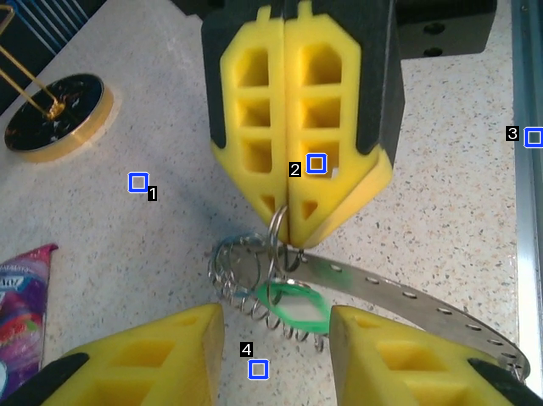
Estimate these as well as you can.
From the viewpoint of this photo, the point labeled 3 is 11.0 in away.
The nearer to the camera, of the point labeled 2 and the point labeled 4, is the point labeled 2.
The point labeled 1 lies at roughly 14.5 in from the camera.
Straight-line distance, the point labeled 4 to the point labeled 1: 9.4 in.
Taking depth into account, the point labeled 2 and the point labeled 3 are 11.1 in apart.
